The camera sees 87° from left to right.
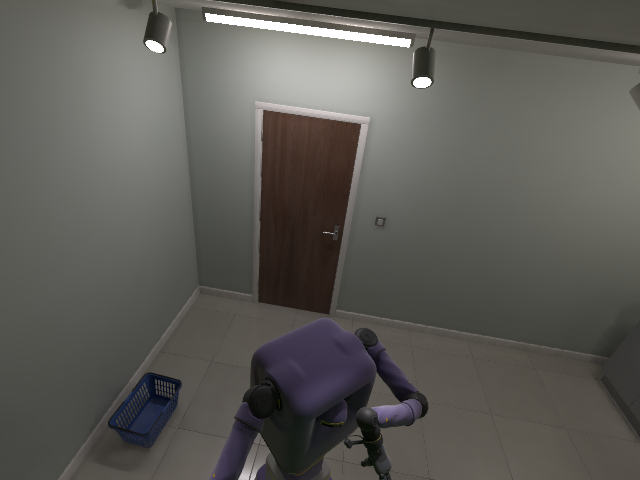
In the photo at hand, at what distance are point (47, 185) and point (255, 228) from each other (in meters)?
1.74

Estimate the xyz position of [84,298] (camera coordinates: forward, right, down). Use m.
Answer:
(1.996, -1.385, 0.344)

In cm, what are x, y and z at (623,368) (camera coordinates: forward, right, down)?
(296.7, 265.3, 112.3)

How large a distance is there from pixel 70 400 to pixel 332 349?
69.13 inches

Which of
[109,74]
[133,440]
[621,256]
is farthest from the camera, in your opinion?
[621,256]

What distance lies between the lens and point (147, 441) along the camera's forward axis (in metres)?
2.24

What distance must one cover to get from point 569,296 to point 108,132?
3.90 metres

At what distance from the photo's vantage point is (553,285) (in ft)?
10.19

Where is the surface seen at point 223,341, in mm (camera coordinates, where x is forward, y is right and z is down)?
(3174, -902, 949)

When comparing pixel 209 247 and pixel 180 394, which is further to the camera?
pixel 209 247

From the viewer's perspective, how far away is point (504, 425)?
2.76m

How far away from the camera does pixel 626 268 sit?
293.2 cm

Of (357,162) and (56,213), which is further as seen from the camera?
(357,162)

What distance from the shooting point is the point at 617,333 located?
326.9 cm

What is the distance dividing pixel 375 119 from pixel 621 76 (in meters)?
1.63

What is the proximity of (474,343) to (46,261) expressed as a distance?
3615 millimetres

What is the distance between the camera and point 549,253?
9.703 ft

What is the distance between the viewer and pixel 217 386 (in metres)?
2.77

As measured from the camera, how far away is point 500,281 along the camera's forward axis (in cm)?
315.8

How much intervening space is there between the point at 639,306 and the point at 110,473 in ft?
14.56

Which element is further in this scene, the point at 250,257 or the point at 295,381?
the point at 250,257

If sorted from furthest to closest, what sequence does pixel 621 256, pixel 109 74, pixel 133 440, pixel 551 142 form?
pixel 621 256
pixel 551 142
pixel 133 440
pixel 109 74

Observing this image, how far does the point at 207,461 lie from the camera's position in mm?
2282
